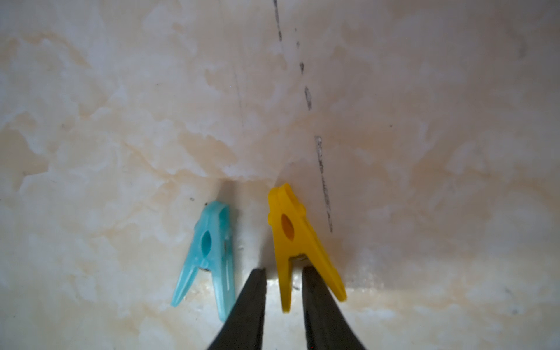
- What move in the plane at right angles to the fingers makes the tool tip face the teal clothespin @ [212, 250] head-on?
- Shift it 3 centimeters left and 2 centimeters up.
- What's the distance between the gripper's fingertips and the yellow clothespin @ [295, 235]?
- About 3 centimeters straight-line.
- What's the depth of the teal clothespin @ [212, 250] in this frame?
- 9 centimeters from the camera.
